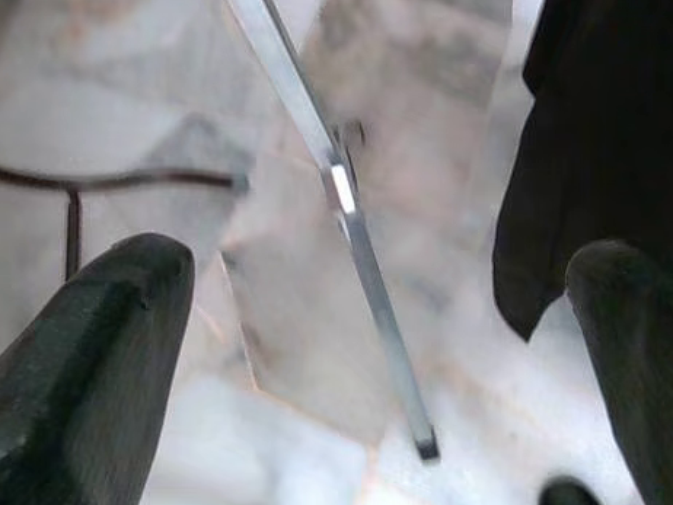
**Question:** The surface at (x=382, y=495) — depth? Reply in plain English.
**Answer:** Maybe 67.3 cm.

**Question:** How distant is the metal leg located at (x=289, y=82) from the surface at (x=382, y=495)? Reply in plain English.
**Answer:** About 49.8 cm.

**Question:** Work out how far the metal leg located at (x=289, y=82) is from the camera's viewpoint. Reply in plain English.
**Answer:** Approximately 36.1 cm.

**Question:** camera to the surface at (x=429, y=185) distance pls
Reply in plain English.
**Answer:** I'd estimate 78.8 cm.

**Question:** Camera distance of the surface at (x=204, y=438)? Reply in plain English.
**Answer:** Somewhere near 72.6 cm.

